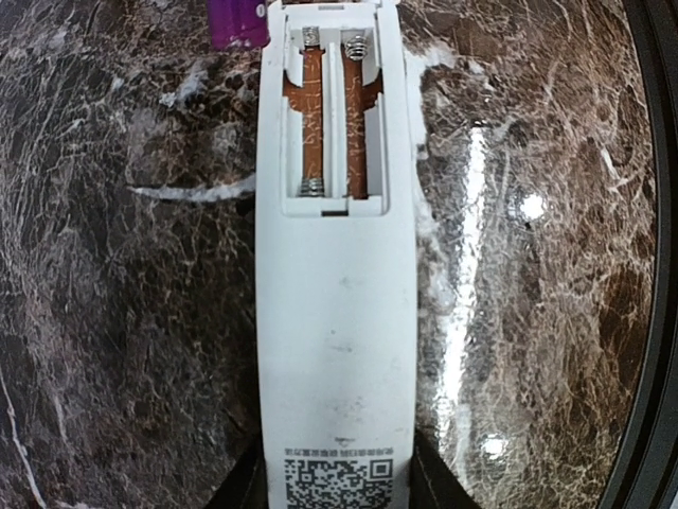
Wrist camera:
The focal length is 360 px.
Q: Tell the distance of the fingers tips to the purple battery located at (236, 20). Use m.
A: 0.10 metres
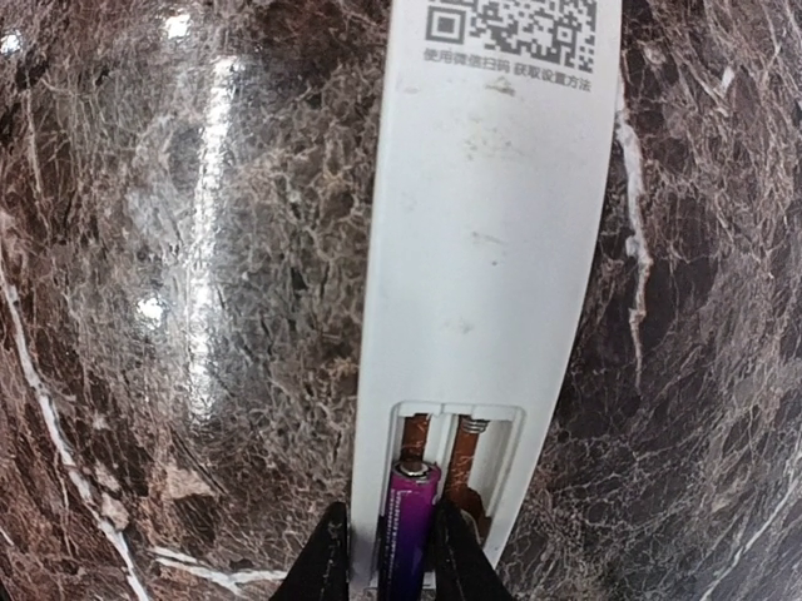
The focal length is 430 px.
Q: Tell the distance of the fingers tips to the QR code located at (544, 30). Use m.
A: 0.10 metres
